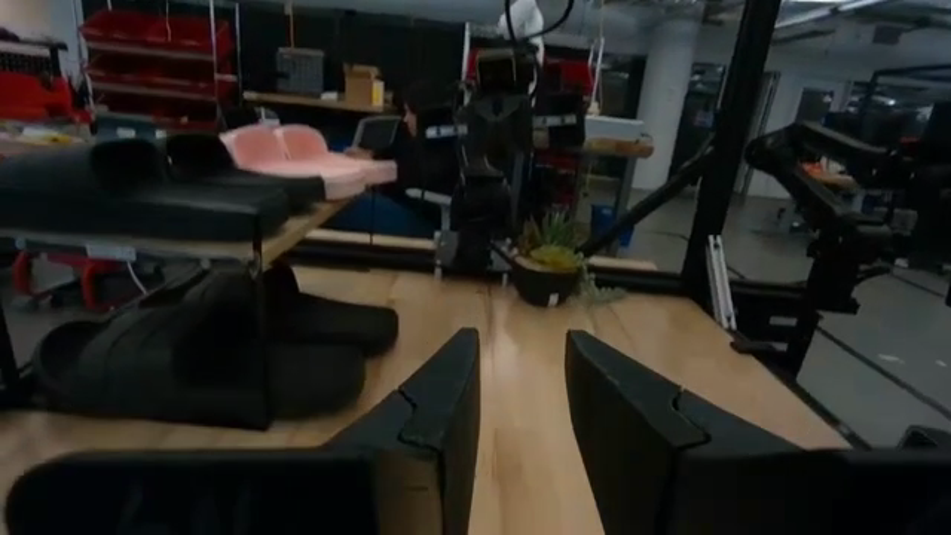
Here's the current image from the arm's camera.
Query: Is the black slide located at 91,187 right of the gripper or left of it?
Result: left
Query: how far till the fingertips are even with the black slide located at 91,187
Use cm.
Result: 23
